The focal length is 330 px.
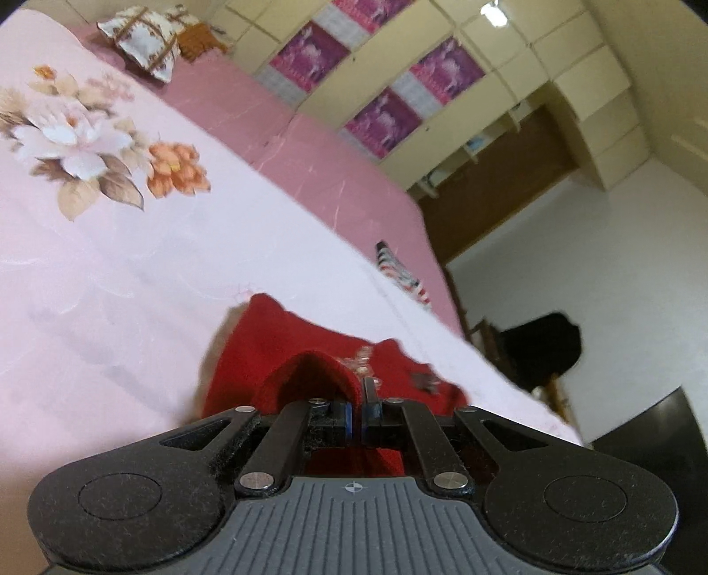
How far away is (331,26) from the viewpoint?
1.630 metres

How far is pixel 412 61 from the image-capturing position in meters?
1.820

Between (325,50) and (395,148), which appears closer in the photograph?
(325,50)

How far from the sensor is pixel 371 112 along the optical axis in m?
2.119

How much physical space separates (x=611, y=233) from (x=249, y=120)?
293.2 centimetres

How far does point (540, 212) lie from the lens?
3.015m

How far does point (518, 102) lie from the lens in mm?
1971

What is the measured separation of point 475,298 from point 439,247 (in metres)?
0.707

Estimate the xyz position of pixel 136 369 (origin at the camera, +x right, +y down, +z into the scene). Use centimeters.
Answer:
(-10.8, 3.1, 13.8)

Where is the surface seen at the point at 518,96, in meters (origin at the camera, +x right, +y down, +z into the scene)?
(1.271, -1.640, 1.931)

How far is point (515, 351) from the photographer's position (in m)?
2.406

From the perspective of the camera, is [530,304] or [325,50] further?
[530,304]

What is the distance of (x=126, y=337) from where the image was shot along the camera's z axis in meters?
0.140

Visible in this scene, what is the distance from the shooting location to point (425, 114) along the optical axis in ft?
6.958

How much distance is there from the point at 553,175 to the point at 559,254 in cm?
95.1

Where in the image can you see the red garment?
(275,354)

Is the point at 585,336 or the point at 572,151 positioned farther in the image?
the point at 572,151

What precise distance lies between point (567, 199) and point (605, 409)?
2163 millimetres
